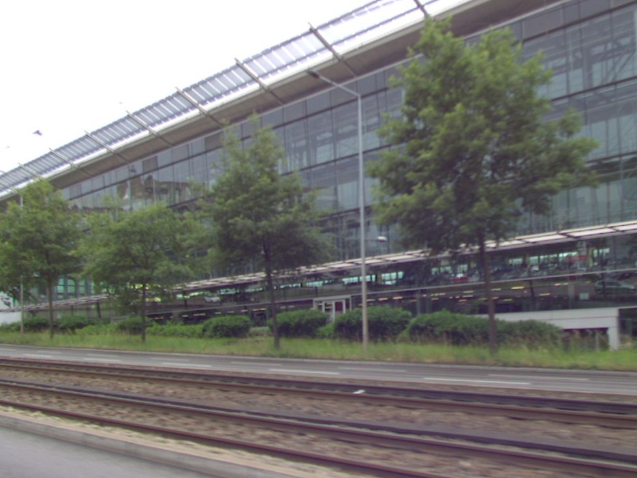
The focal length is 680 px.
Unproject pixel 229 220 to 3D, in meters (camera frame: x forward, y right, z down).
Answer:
(31.28, -3.97, -0.76)

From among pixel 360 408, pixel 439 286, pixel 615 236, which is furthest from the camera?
pixel 439 286

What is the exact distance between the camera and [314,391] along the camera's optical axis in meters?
13.9

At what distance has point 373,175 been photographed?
26139mm

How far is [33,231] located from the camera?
47.7 meters

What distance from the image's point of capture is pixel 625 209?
33977 mm

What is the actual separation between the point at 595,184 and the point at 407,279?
4337 centimetres

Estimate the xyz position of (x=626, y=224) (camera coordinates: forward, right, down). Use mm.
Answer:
(31462, 14598, -684)

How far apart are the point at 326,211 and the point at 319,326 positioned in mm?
8054

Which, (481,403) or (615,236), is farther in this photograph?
(615,236)

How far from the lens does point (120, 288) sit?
134ft

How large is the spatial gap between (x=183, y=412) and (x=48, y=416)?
82.9 inches

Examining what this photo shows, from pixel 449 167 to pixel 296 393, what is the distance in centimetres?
1327

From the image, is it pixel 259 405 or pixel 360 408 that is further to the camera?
pixel 259 405

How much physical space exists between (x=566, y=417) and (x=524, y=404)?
1.99 metres

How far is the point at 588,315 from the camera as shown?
115 ft

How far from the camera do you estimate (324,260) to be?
32.2 metres

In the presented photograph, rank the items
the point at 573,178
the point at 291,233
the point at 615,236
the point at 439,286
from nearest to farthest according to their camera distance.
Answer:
the point at 573,178 < the point at 291,233 < the point at 615,236 < the point at 439,286

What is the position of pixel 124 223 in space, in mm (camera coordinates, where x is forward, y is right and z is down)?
(39148, -10783, -799)

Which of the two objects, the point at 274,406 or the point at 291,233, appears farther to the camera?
the point at 291,233

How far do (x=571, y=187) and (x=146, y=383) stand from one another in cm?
1502

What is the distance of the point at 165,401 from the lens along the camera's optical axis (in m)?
12.6

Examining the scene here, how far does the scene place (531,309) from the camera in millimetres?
41868
